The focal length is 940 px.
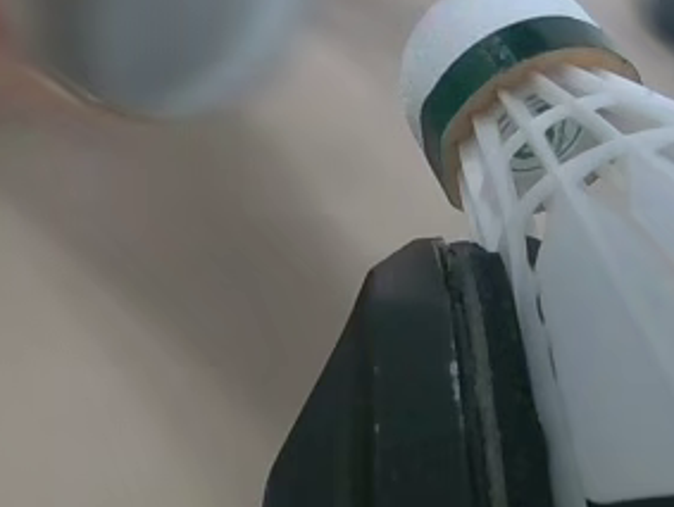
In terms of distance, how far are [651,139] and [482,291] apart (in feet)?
0.08

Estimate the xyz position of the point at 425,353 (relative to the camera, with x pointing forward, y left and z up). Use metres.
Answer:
(0.068, -0.006, -0.007)

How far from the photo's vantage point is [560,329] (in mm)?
67

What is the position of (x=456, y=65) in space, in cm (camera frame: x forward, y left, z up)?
(9.3, -1.2, 1.9)

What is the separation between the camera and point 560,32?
9.2cm

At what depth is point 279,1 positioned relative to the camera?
0.696 ft

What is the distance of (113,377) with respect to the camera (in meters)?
0.25

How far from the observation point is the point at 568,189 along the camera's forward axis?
7.6 centimetres

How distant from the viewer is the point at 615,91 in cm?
8.7

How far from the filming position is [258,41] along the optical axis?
8.46 inches

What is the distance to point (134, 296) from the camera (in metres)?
0.27

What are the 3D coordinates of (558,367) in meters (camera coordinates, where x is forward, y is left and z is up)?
(0.065, -0.016, -0.008)

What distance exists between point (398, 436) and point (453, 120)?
4.2 centimetres

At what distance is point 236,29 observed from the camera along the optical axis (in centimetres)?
21.2
